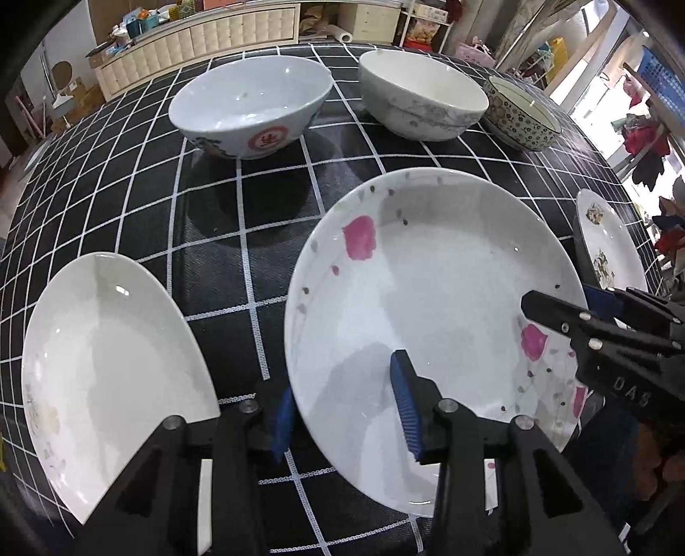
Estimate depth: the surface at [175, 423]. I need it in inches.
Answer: 2.5
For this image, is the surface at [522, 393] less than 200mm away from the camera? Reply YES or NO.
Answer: YES
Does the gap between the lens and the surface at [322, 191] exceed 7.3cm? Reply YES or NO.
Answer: YES
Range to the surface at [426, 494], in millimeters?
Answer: 82
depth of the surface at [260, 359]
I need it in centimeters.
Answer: 12.4
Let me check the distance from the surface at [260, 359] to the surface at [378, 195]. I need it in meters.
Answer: 0.103
